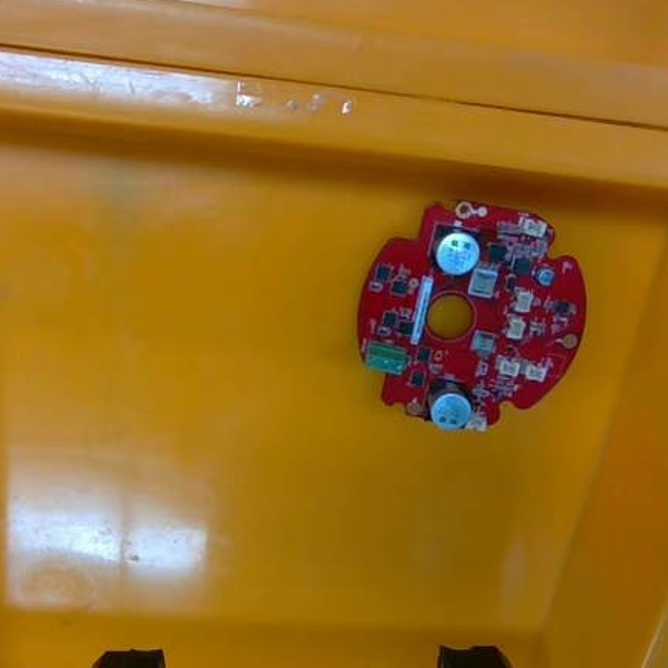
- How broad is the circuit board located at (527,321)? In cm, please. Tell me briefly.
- 9.1 cm, roughly.
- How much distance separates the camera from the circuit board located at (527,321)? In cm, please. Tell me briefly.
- About 24.3 cm from the camera.
